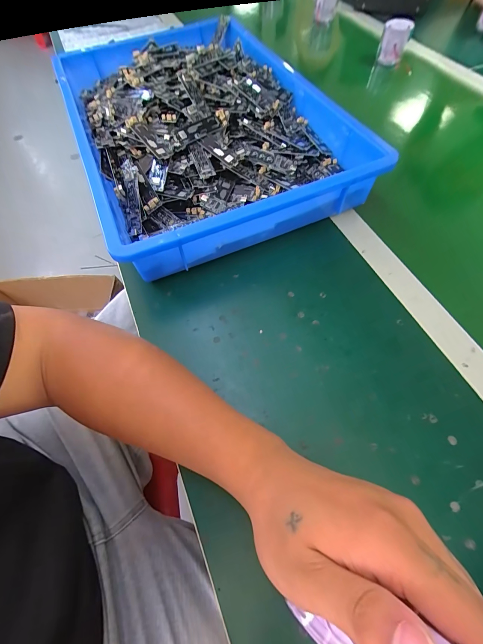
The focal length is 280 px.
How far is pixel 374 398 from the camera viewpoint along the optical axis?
0.947 feet

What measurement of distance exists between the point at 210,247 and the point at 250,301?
0.082 meters

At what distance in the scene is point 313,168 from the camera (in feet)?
1.439

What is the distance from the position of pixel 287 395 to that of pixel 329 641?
0.557ft

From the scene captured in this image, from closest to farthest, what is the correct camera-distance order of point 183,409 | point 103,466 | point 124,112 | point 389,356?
point 183,409, point 389,356, point 103,466, point 124,112

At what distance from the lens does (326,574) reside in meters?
0.134

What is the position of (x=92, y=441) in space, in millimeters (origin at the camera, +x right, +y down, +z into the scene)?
(-208, 167, 395)

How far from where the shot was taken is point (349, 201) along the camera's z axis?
0.389 meters

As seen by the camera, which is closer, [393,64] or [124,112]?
[124,112]

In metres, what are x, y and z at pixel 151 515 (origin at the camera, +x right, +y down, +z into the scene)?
(-0.126, 0.270, 0.396)

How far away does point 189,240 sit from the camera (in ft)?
1.028

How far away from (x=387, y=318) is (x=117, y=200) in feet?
1.295

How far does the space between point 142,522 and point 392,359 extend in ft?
1.252

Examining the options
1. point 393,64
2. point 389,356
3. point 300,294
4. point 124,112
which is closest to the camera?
point 389,356

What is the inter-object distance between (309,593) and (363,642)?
2.6 centimetres

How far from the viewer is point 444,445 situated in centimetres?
26.7

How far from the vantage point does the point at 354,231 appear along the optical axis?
39.6cm

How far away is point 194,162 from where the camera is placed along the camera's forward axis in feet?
1.386

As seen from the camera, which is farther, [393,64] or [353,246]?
[393,64]

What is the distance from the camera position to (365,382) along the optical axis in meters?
0.296

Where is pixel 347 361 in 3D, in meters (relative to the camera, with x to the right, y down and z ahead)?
(0.115, 0.042, 0.308)

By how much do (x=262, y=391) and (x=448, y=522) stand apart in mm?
189

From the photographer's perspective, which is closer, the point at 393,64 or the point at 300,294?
the point at 300,294
